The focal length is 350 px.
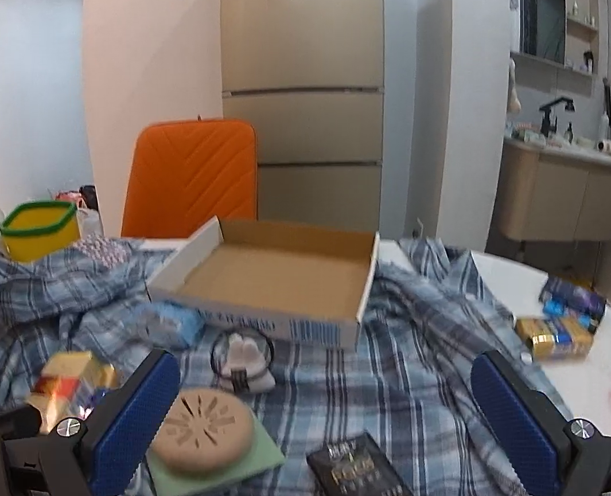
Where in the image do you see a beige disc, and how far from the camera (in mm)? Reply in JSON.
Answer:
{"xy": [203, 429], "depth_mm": 221}

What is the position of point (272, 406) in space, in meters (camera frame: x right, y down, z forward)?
(-0.029, 0.131, 0.269)

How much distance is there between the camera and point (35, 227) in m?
0.411

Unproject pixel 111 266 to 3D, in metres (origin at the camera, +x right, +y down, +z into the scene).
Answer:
(-0.288, 0.026, 0.464)

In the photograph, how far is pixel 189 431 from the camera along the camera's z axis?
0.712ft

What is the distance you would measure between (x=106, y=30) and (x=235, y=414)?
1.893 meters

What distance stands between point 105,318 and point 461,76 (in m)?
1.228

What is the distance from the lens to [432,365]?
30.0cm

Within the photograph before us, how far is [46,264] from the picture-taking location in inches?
16.25

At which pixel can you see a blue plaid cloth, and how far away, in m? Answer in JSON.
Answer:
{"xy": [412, 368], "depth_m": 0.287}

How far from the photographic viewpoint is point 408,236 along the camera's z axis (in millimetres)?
1694

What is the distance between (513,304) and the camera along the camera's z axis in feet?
1.258

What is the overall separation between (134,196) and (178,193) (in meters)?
0.135

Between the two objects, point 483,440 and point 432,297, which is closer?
point 483,440

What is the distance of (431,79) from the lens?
123.4 centimetres

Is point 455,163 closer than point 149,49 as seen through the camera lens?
Yes

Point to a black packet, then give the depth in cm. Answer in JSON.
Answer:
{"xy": [360, 471], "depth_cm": 18.9}

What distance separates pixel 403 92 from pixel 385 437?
1.565 meters

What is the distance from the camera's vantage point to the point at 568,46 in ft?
4.028

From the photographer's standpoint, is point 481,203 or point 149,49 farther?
point 149,49
